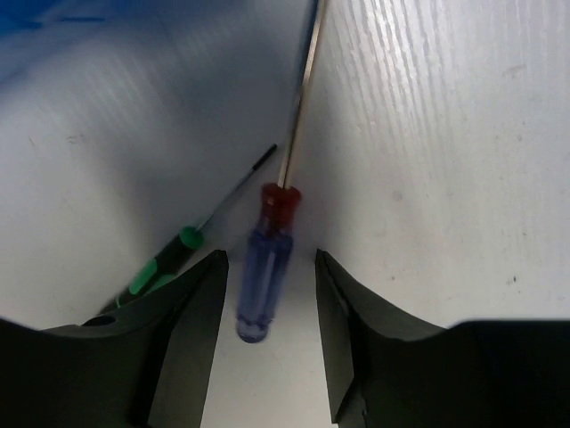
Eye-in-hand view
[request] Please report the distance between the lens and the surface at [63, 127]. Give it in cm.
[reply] 12.4
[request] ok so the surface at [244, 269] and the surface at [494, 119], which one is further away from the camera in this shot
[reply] surface at [244, 269]
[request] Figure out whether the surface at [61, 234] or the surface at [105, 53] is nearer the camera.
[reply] surface at [105, 53]
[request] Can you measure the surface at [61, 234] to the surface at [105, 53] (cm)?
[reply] 8.0
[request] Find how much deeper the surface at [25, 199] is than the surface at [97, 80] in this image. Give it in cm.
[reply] 2.4
